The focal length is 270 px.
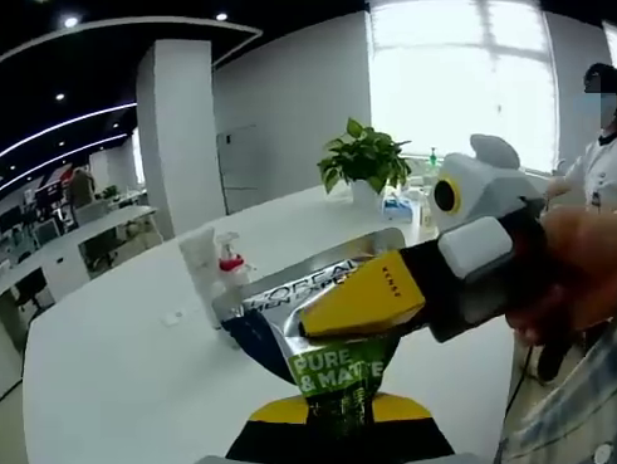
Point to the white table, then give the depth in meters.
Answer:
(123, 370), 0.343 meters

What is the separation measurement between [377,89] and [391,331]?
2639mm

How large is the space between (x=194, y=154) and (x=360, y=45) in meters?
2.01

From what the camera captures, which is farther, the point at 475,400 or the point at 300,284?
the point at 475,400

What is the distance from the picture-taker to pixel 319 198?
4.516 ft

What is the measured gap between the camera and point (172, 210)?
2520mm

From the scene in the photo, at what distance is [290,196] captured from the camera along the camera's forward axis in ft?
4.80

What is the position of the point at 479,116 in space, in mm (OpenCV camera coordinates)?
(1397, -1058, 1772)

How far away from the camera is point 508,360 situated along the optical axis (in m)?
0.28

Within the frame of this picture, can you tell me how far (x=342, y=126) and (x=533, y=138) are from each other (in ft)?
5.98

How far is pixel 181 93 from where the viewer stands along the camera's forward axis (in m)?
2.27

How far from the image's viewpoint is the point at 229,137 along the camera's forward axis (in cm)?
344.2

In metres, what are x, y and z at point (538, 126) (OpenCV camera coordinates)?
(1.836, -0.994, 1.456)

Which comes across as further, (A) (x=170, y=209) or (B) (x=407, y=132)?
(A) (x=170, y=209)

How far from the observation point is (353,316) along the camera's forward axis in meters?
0.09

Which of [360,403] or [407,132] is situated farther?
[407,132]

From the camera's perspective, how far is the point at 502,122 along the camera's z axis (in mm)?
1662

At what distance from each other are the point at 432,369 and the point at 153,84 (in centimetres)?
298.1
